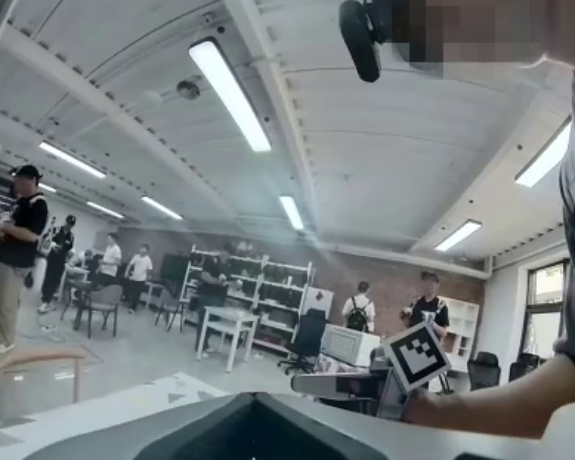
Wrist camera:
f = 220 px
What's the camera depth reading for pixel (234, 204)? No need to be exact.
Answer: About 4.7 m.
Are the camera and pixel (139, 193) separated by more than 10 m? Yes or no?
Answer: no
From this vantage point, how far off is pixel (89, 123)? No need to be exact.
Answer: Approximately 2.3 m.
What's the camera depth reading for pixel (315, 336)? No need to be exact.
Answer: 3.6 m, roughly.
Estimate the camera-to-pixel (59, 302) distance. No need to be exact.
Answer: It's roughly 2.6 m from the lens.
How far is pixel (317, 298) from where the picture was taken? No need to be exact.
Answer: Somewhere near 4.2 m.
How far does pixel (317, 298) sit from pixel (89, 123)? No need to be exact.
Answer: Approximately 4.8 m.
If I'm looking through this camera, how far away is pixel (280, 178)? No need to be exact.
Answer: It's about 3.5 m away.
